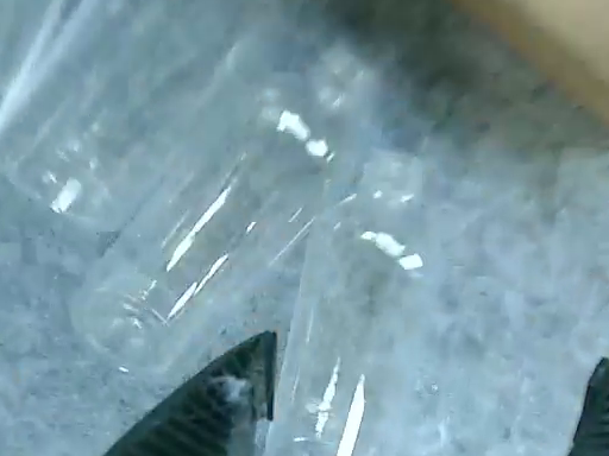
I want to know how far the spot at pixel (23, 283) is from the camera. (Unit: centimetres) Use a full sentence.
As far as I can tell, the spot at pixel (23, 283) is 19.0 centimeters from the camera.
Let me check the distance from the spot at pixel (214, 309) to the spot at pixel (328, 76). (Unit: centimetres) Use a full sentence.
The spot at pixel (214, 309) and the spot at pixel (328, 76) sit about 8.8 centimeters from each other.
How far from the camera would you say the spot at pixel (403, 372) is? (Unit: centimetres) Use a full sentence.
Looking through the camera, the spot at pixel (403, 372) is about 18.9 centimeters away.
Give me the depth of the spot at pixel (328, 76). (Unit: centimetres) Use a full sentence.
The distance between the lens and the spot at pixel (328, 76) is 17.5 centimeters.
Tell me how far into the scene the spot at pixel (173, 295) sits, measured from the camera. (Unit: centimetres) Use a full sentence.
From the viewpoint of this photo, the spot at pixel (173, 295) is 18.9 centimeters away.
Depth to the spot at pixel (214, 309), please. (Unit: centimetres) Use a full sentence.
The distance from the camera to the spot at pixel (214, 309) comes out to 18.9 centimeters.
Find the depth of the spot at pixel (534, 203). (Unit: centimetres) Use a full sentence.
The camera is separated from the spot at pixel (534, 203) by 17.7 centimeters.
